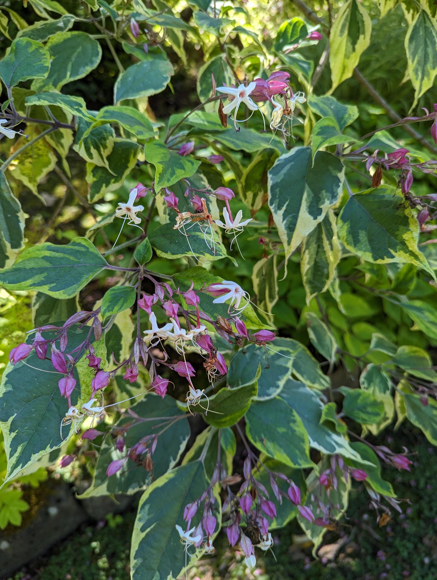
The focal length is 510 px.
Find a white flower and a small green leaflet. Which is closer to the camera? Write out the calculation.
White flower: pixel (238, 100), depth ≈ 37.5 cm
Small green leaflet: pixel (303, 193), depth ≈ 45.9 cm
Comparison: 37.5 < 45.9
Closer: white flower
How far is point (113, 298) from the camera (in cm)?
39.3
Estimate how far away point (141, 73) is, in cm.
53.4
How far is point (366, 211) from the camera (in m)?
0.47
